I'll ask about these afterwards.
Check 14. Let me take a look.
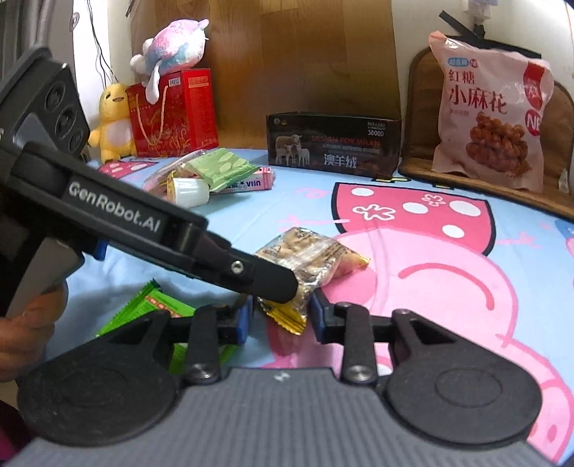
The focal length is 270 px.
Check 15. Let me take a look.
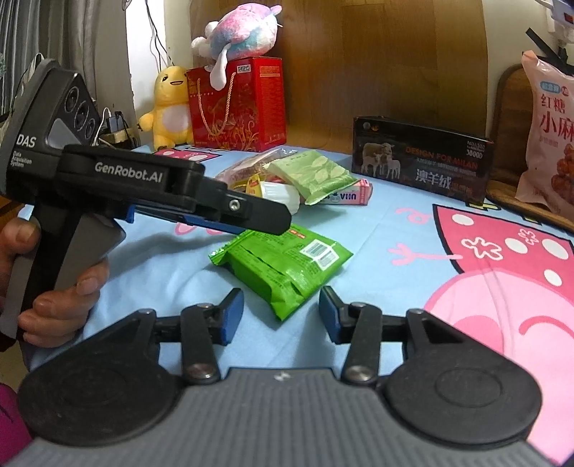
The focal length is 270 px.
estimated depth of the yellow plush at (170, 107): 553 mm
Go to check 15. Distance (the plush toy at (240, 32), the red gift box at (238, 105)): 152 mm
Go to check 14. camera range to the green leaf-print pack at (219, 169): 297 mm
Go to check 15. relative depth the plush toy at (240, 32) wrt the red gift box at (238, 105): -105 mm
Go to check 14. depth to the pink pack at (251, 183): 323 mm
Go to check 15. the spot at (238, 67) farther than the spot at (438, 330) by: 377 mm
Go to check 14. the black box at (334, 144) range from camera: 368 mm
